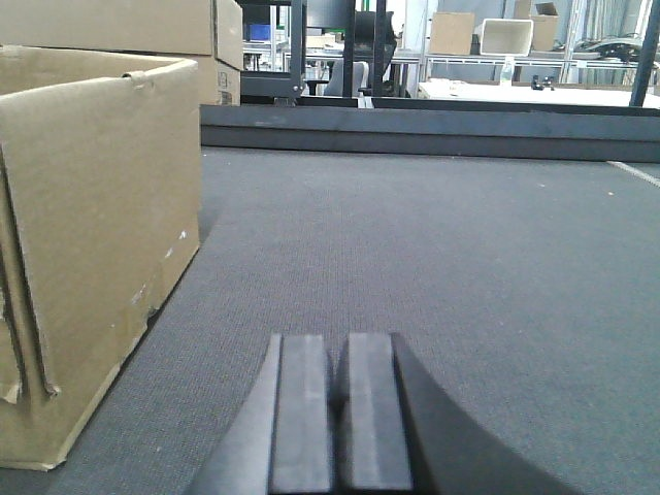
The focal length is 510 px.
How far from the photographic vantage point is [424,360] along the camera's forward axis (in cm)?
37.8

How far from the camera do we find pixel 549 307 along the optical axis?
45.7 centimetres

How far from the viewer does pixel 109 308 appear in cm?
32.6

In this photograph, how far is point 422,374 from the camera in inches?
3.82

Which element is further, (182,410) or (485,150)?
(485,150)

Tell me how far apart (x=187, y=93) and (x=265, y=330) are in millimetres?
216

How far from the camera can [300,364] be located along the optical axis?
0.10 meters

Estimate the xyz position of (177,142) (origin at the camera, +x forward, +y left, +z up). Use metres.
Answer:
(0.433, 0.127, 0.074)

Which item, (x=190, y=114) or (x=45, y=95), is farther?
(x=190, y=114)

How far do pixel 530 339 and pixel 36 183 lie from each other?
1.172ft

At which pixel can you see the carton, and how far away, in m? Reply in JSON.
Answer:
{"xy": [94, 228], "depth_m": 0.295}

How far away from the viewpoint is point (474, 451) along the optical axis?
0.07 metres

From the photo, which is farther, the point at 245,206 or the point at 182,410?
the point at 245,206

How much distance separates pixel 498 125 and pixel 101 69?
684mm

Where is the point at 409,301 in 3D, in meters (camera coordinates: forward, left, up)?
(0.456, -0.072, -0.064)

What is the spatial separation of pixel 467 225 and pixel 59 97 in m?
0.49

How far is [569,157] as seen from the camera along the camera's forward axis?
96.0 cm

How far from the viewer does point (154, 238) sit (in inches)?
15.59
